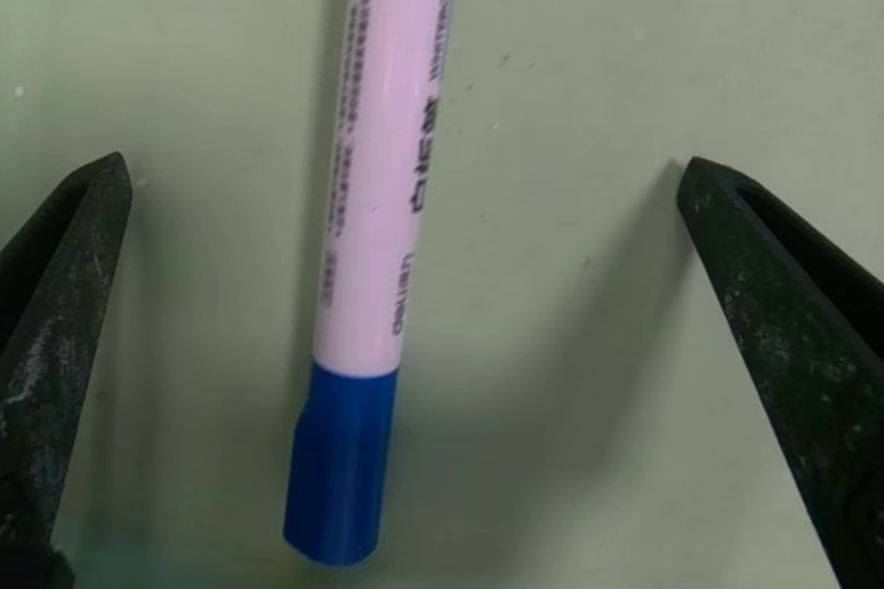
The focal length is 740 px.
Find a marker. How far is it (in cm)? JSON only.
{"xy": [388, 137], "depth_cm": 11.1}
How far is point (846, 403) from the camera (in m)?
0.081
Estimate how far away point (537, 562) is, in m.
0.145
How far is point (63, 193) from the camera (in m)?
0.107
